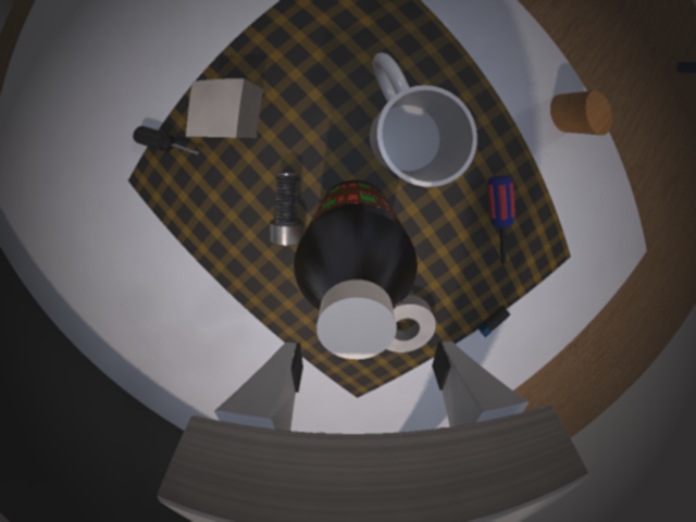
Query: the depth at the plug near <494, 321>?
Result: Roughly 28.3 centimeters.
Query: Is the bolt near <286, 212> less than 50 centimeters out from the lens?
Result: Yep.
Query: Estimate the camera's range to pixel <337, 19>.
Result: Roughly 17.3 centimeters.
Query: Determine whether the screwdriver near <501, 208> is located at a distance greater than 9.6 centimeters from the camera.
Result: Yep.
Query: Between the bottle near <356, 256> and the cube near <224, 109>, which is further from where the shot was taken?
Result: The cube.
